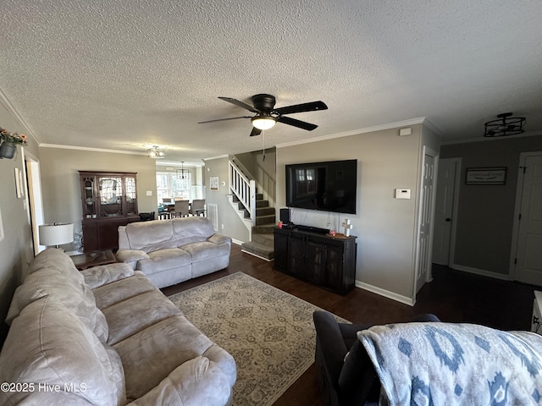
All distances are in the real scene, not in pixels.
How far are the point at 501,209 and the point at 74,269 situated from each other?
6.12 meters

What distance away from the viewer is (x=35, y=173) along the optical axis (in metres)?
4.23

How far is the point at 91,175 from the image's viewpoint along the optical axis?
4.91m

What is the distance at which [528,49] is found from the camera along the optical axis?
53.0 inches

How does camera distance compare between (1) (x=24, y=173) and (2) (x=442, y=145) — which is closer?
(1) (x=24, y=173)

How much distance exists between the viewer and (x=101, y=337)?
5.03 feet

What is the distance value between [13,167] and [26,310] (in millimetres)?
1935

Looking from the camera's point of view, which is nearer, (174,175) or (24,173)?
(24,173)

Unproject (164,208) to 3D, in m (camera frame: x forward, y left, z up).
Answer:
(8.31, 4.06, -0.21)

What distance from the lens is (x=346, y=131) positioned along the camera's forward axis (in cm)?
337

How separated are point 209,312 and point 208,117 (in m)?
2.41

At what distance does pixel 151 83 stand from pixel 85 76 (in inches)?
18.3

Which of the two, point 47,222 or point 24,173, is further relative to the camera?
point 47,222

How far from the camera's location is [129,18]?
1.10 meters

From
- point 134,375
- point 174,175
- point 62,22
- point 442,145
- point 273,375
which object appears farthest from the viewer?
point 174,175

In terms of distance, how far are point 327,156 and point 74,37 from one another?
323 centimetres

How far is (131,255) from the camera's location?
329 centimetres

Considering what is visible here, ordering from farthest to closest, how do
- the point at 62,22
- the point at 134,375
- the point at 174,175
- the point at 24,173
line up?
the point at 174,175, the point at 24,173, the point at 134,375, the point at 62,22

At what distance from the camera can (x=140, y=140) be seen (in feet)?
13.5

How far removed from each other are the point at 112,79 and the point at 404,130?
10.6 ft

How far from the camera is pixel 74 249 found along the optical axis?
4.96 metres

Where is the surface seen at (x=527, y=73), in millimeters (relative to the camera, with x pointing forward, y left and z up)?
(1620, -1908, 968)

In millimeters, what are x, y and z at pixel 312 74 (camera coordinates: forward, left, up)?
(1652, -318, 981)
